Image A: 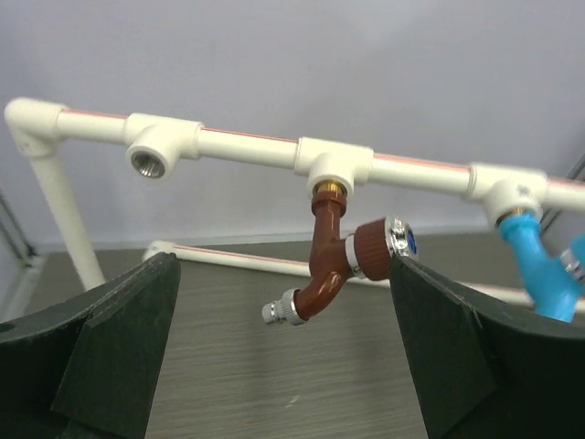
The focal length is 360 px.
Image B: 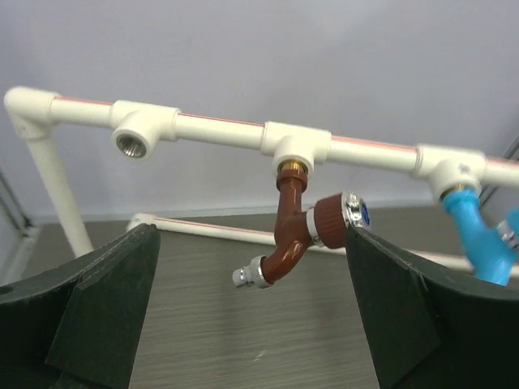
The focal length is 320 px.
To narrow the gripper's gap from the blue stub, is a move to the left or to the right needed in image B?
Right.
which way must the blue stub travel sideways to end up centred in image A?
Left.
